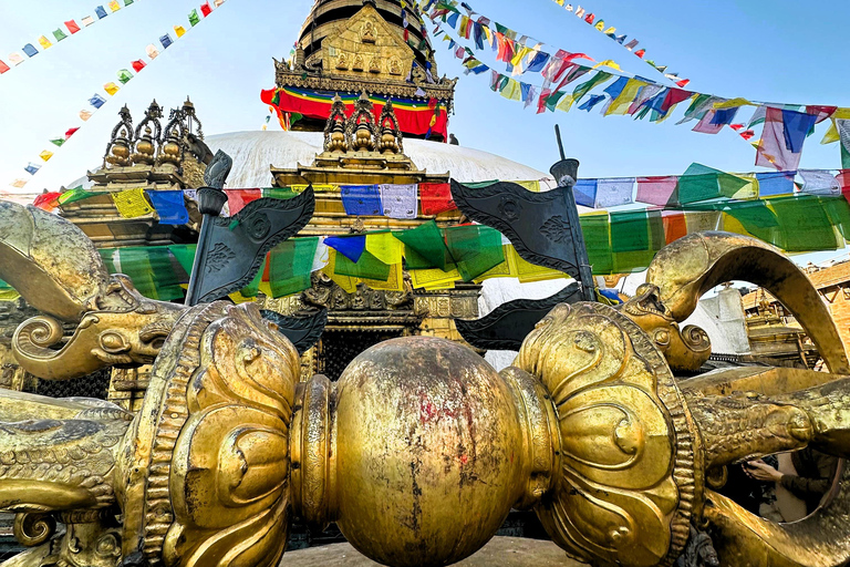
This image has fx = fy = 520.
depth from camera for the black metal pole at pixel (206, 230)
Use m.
About 4.94 meters.

